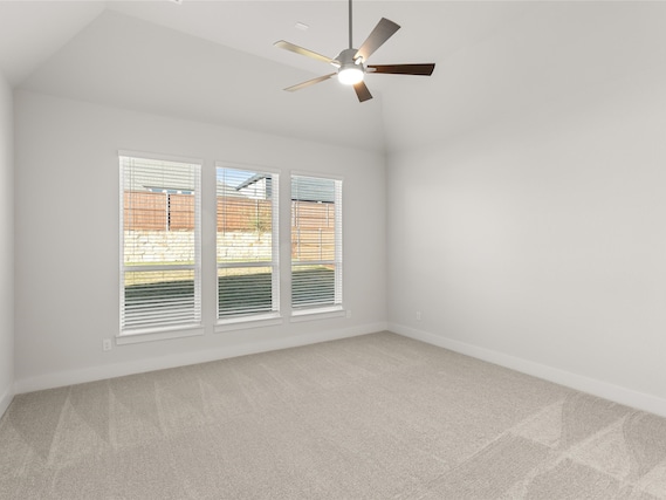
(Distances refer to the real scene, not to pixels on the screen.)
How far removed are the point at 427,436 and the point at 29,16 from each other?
423cm

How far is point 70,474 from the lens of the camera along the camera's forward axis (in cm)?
217

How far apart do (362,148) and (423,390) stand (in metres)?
3.65

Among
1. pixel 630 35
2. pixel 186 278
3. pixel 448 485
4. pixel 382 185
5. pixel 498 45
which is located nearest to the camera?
pixel 448 485

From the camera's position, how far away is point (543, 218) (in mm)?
3741

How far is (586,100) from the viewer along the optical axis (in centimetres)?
333

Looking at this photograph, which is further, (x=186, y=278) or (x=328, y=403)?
(x=186, y=278)

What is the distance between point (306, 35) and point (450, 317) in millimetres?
3770

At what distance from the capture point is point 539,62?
3.36m

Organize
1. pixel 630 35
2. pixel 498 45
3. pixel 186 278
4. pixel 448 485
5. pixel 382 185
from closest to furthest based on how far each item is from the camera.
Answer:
pixel 448 485, pixel 630 35, pixel 498 45, pixel 186 278, pixel 382 185

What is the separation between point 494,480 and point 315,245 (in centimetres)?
369

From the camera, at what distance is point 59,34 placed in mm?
3004

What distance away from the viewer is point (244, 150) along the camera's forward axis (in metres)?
4.58

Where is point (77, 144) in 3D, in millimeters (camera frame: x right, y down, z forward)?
(-2614, -1079, 3623)

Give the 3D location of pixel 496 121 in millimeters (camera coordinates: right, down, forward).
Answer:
(1910, -1503, 4141)

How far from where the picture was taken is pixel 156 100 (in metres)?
3.84

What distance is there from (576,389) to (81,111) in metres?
5.65

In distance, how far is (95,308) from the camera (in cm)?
373

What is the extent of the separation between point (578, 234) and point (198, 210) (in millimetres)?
4127

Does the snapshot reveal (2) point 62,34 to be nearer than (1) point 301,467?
No

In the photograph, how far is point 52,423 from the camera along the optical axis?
2790mm

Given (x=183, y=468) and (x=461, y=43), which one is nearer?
(x=183, y=468)

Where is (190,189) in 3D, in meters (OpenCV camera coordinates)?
(-1.73, -0.74, 4.28)
